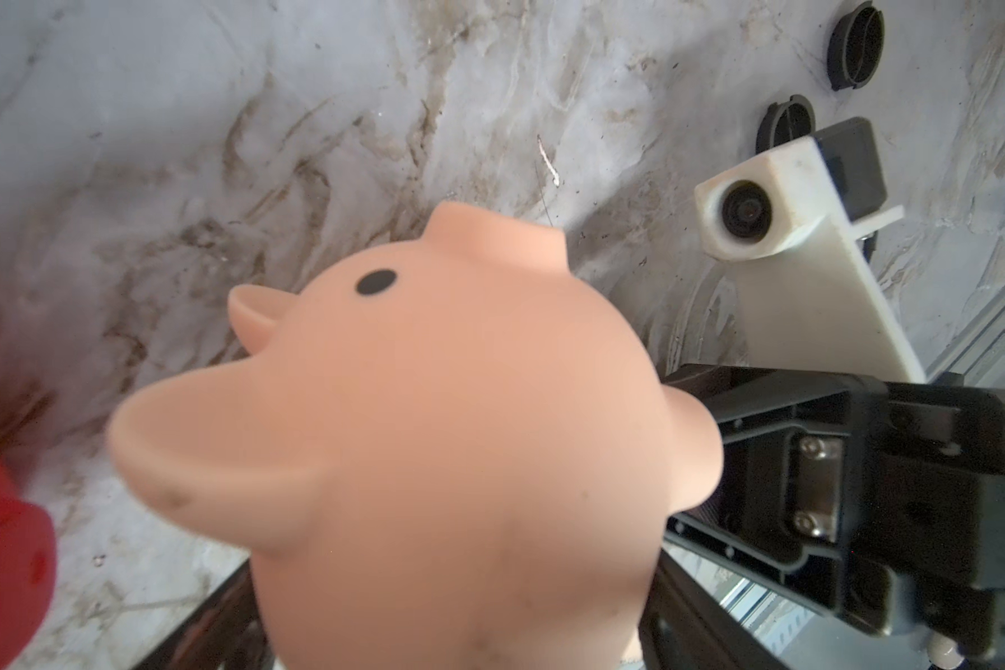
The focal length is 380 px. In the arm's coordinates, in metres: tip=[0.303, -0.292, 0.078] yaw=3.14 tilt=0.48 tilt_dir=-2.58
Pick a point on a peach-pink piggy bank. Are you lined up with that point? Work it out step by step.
Peach-pink piggy bank: at (428, 381)
Spot straight below the gripper: (397, 448)
Gap right in the image ≈ -0.015 m, ignoring height (the point only appears right of the landing spot because of the viewpoint)
Gap up in the image ≈ 0.053 m
Image right, in the arm's axes = (cos(yaw), sin(yaw)) = (cos(3.14), sin(3.14)) = (-1.000, 0.002)
Image up, in the arm's axes = (-sin(yaw), cos(yaw)) = (-0.002, -1.000)
Move = gap right × image right + gap up × image up = -0.015 × (-1.000, 0.002) + 0.053 × (-0.002, -1.000) = (0.015, -0.053) m
New position = tip + move = (0.303, -0.292) + (0.015, -0.053) = (0.318, -0.345) m
Distance to move = √(0.015² + (-0.053)²) = 0.055 m
Lined up (within 0.02 m)? 0.055 ≥ 0.02, so no
